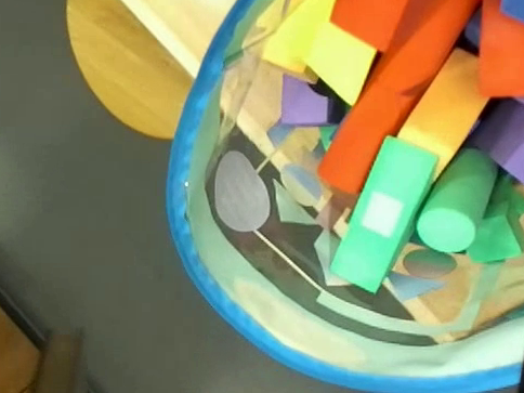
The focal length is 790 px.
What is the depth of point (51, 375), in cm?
13.3
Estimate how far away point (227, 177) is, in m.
0.559
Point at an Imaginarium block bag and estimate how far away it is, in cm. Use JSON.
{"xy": [482, 153], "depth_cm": 55.3}
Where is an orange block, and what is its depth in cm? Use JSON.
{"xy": [515, 44], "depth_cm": 47.4}
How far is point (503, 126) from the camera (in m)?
0.528
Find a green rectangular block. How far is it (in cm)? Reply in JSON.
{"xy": [404, 167], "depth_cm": 53.1}
